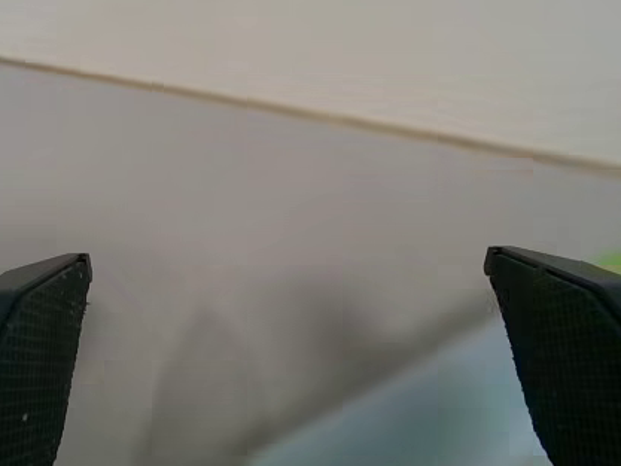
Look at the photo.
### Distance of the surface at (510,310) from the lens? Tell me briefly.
Maybe 9.9 centimeters.

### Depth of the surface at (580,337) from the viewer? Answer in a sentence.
I'd estimate 7.8 centimeters.

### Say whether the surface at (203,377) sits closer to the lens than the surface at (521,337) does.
nope

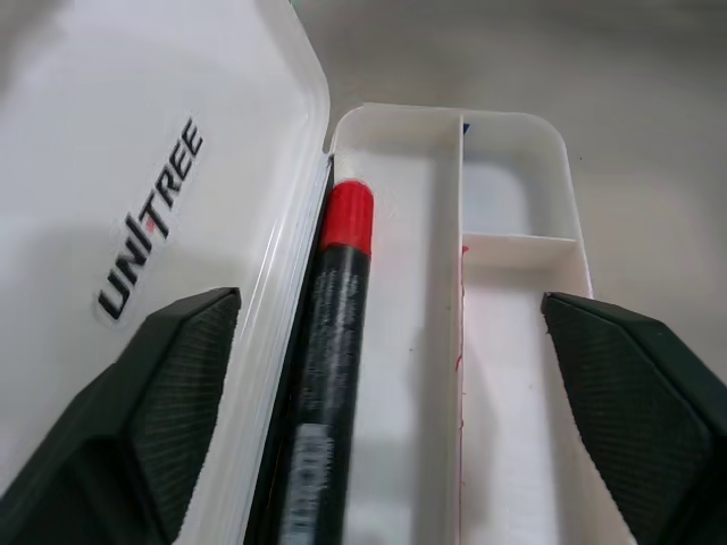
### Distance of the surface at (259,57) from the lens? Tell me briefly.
Maybe 14.3 centimeters.

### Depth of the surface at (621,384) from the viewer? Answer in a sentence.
I'd estimate 7.3 centimeters.

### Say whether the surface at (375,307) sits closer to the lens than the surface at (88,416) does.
nope

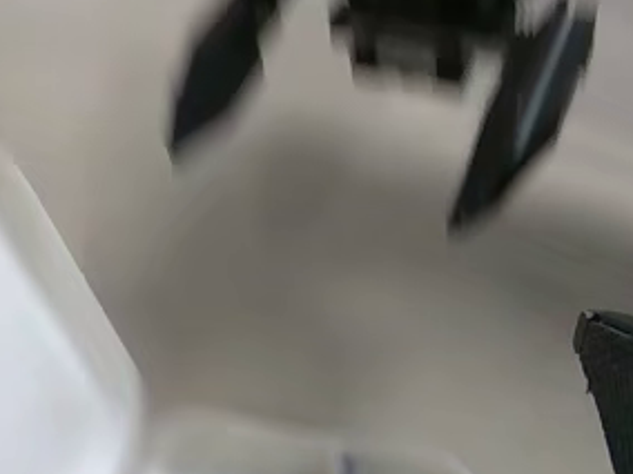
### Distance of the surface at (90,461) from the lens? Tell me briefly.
Maybe 22.0 centimeters.

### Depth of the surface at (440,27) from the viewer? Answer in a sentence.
I'd estimate 27.6 centimeters.

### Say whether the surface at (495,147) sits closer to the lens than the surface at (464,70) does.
yep

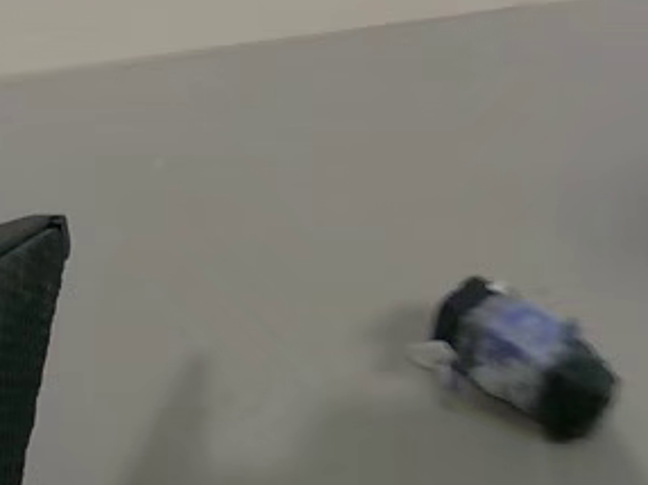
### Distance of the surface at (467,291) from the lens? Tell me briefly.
Maybe 19.2 centimeters.

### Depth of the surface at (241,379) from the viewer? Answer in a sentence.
I'd estimate 20.3 centimeters.

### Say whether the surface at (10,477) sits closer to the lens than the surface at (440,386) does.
yep

